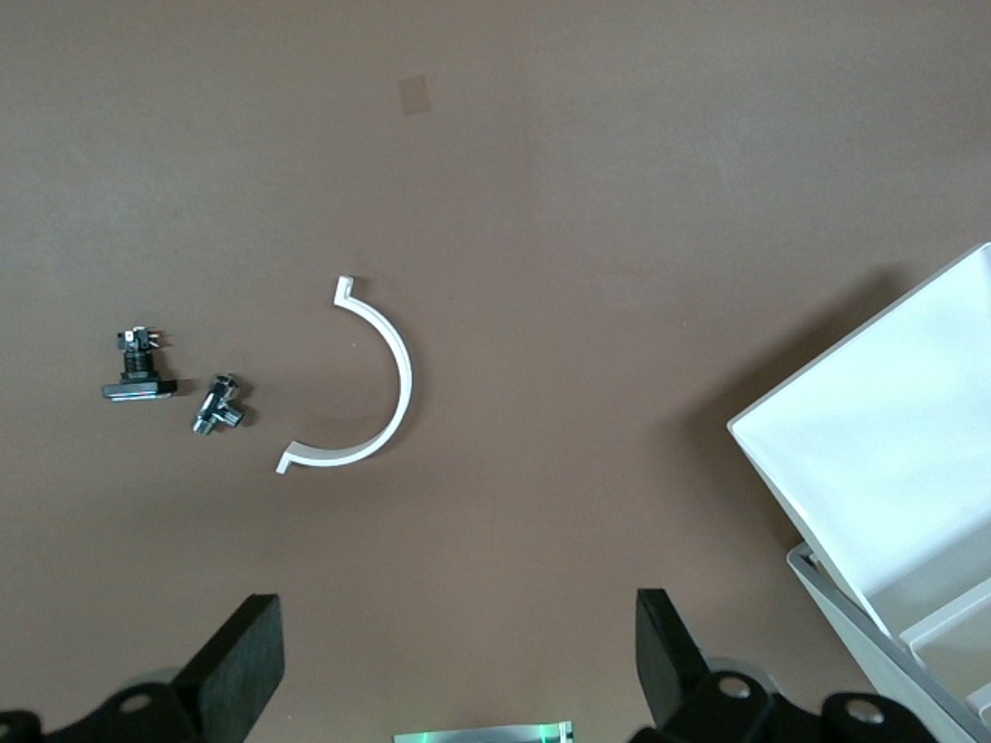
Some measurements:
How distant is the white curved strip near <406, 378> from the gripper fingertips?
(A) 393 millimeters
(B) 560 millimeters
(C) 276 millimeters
A
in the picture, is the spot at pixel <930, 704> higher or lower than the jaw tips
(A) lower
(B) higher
A
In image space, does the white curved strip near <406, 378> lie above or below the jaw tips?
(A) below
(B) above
B
